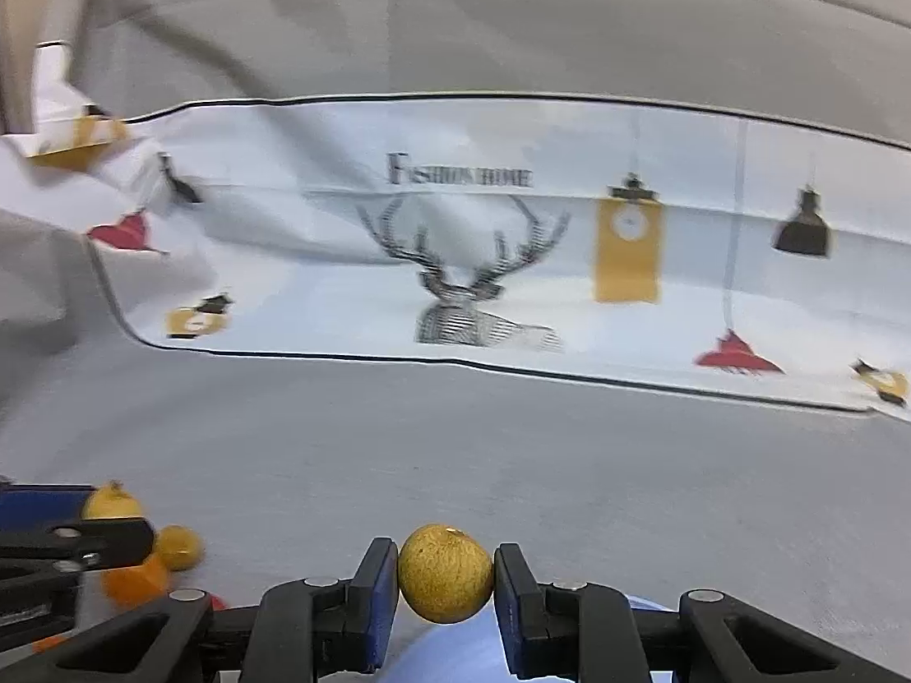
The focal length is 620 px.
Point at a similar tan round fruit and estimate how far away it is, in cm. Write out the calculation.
Location: (446, 571)
Edges: (407, 538), (478, 610)
Size in the image = sqrt((478 - 407)^2 + (610 - 538)^2) = 101 px
Actual size ≈ 2.3 cm
Distance from the camera = focal length * actual size / size in the image = 620 * 2.3 / 101 = 14.1 cm
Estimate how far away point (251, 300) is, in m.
0.57
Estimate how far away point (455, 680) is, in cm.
27.9
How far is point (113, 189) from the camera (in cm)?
47.9
